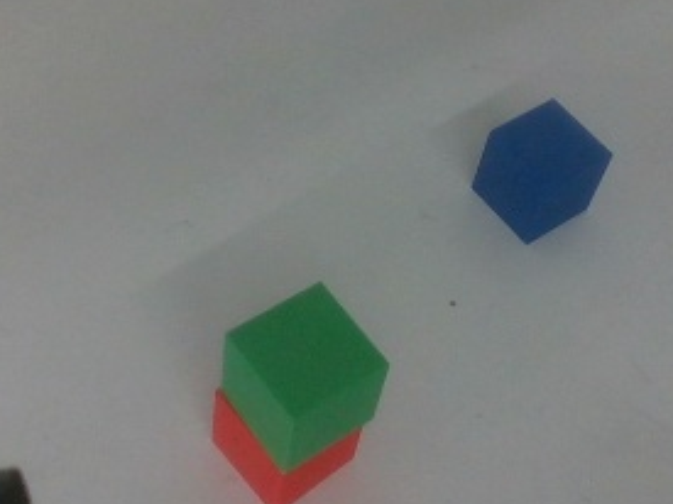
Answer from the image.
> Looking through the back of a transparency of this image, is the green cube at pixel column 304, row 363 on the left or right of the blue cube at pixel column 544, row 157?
right
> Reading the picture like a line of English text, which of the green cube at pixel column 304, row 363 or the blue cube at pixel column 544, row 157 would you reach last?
the blue cube
